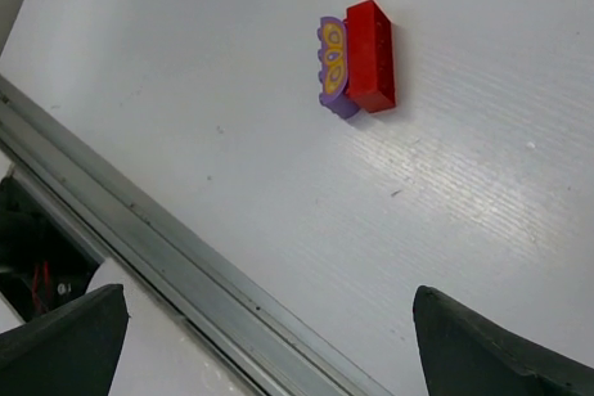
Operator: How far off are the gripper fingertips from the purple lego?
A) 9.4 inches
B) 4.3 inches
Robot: A) 9.4 inches
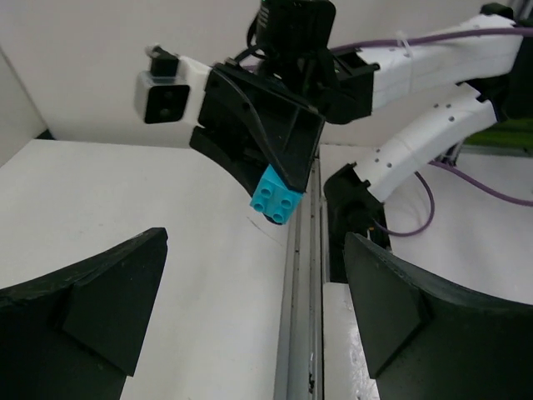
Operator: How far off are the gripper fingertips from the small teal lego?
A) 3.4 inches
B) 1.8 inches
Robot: A) 3.4 inches
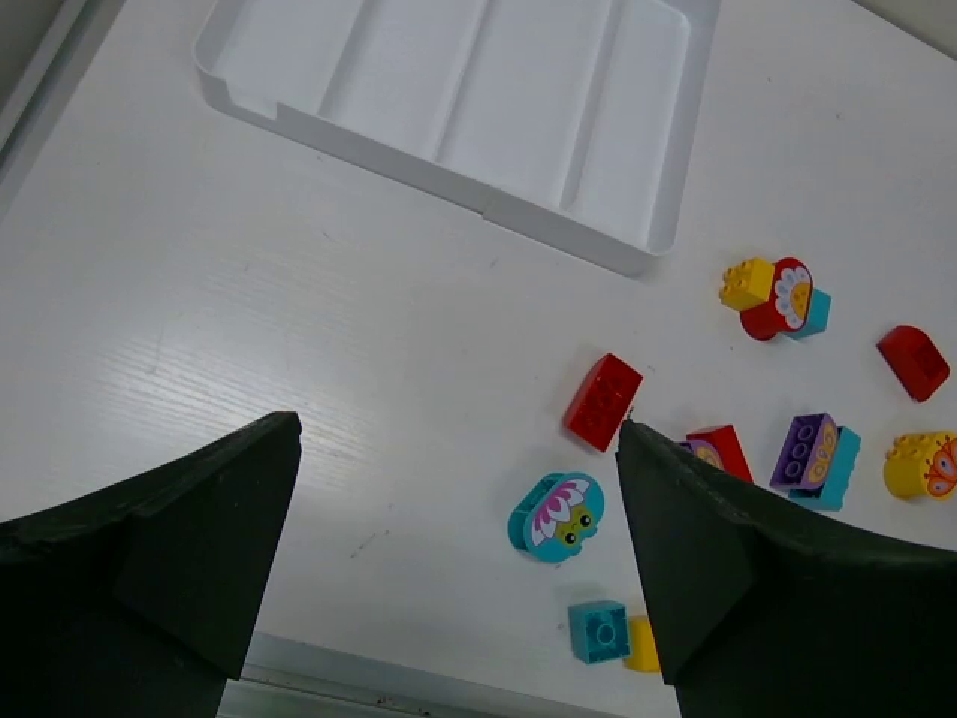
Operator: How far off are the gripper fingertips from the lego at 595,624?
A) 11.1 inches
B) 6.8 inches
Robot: A) 11.1 inches
